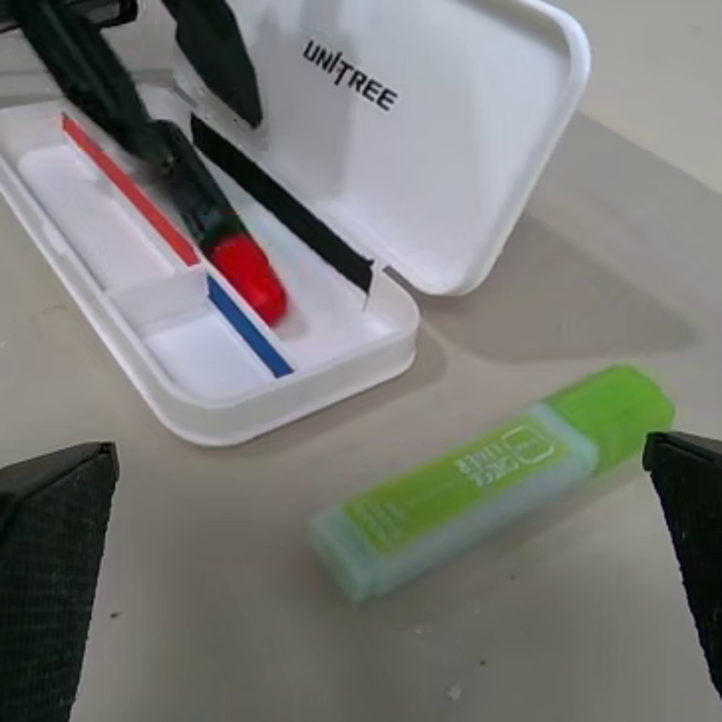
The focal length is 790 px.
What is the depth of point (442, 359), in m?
0.252
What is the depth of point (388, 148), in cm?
26.9
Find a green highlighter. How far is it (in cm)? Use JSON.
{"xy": [386, 536], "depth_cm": 18.1}
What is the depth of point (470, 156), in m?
0.239
